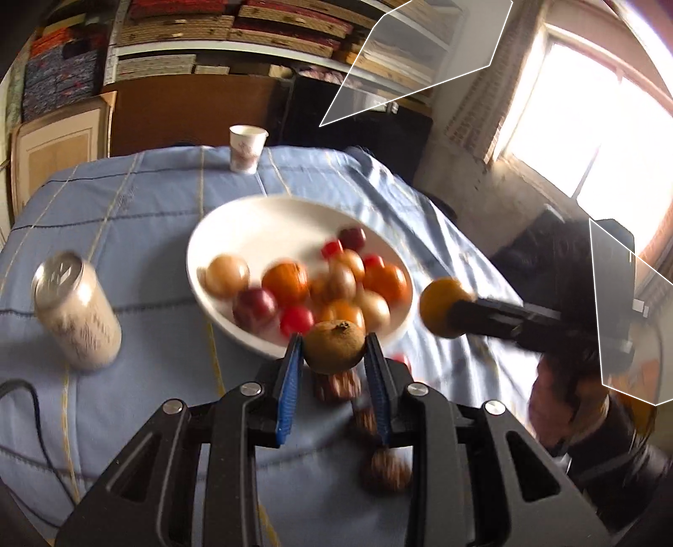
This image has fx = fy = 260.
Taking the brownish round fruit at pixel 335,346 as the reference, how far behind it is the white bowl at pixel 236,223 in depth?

Approximately 19.2 cm

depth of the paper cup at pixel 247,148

Approximately 41.7 cm

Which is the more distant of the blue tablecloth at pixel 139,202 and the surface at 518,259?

The surface at 518,259

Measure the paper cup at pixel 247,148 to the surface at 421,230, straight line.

Approximately 37.0 cm

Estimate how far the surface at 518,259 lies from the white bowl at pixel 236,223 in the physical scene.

Approximately 130.8 cm

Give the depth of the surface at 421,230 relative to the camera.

Approximately 48.7 cm

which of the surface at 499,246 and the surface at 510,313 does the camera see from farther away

The surface at 499,246

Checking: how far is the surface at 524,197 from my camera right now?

Approximately 112.6 cm

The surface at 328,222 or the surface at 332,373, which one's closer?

The surface at 332,373

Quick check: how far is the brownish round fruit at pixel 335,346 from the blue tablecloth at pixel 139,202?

Approximately 39.0 cm

